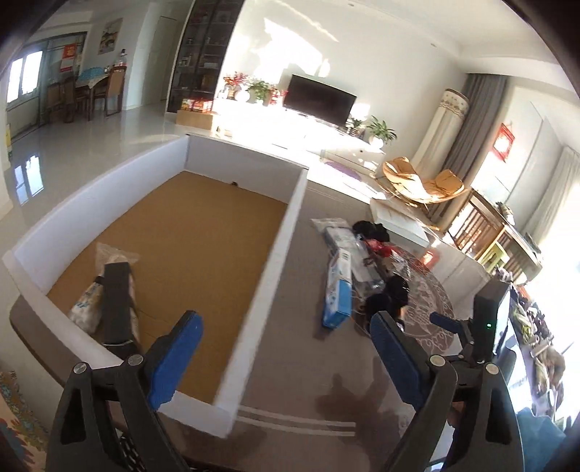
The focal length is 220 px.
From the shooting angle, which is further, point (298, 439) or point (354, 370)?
point (354, 370)

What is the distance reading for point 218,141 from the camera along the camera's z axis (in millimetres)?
455

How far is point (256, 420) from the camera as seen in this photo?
19.1cm

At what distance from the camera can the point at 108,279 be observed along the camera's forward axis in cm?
20.5

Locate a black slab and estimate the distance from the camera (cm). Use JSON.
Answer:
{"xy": [116, 301], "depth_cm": 19.2}

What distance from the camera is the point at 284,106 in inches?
100.19

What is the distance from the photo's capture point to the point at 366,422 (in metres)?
0.211

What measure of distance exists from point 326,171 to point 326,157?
52.0 centimetres

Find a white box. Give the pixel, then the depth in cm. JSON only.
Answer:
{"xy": [280, 239], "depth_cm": 26.0}

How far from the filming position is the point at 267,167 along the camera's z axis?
476 millimetres

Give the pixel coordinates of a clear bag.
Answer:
[90, 294]

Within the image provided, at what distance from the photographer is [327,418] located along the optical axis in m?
0.210

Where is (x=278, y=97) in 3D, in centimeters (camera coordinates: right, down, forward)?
(-7.5, -204.5, 245.2)

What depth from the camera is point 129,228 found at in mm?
324

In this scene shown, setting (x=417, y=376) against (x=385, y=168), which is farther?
(x=385, y=168)

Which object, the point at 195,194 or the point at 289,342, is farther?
the point at 195,194

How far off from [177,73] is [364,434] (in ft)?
12.943

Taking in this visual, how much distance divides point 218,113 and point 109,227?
297.2 cm

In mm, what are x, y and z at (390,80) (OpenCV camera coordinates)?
(1430, -2297, 2068)

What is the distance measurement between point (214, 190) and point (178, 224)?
148 millimetres
